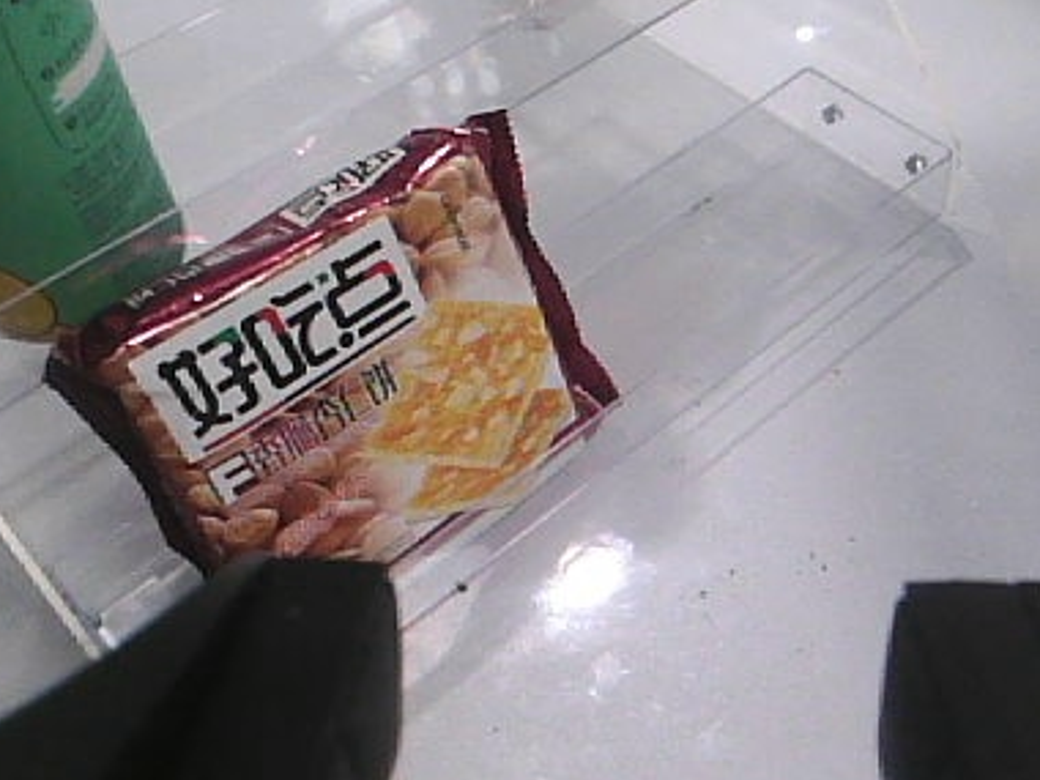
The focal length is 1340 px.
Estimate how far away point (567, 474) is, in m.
0.466
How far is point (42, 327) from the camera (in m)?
0.366
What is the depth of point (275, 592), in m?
0.110
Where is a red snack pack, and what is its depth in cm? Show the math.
Position in the image: (362, 376)
Endpoints: (149, 497), (546, 265)
Size in pixels = √((546 - 149)² + (497 - 265)²) = 460 px
True size ≈ 13.6 cm
Depth = focal length · true size / size in pixels = 1340 · 13.6 / 460 = 39.6 cm
